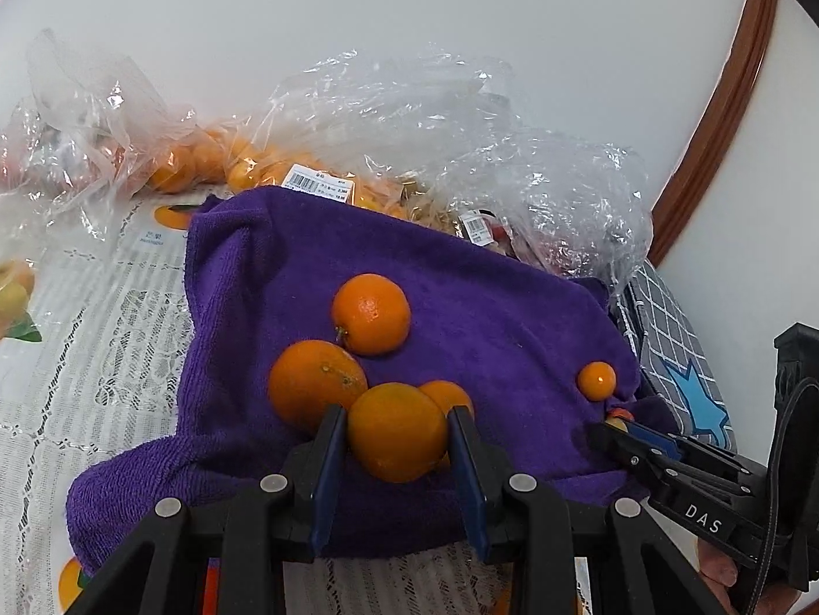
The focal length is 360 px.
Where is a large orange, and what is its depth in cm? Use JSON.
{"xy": [313, 376], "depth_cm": 13.3}
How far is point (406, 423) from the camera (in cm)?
10.4
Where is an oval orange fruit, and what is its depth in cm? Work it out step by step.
Position in the image: (372, 315)
Endpoints: (359, 275), (382, 353)
Size in pixels = √((382 - 359)² + (353 - 275)²) = 81 px
Physical size ≈ 4.1 cm
Distance = focal length · physical size / size in pixels = 360 · 4.1 / 81 = 18.2 cm
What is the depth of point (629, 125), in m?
0.423
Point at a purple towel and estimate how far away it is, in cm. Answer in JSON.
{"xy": [504, 328], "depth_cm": 27.2}
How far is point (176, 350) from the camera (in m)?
0.148
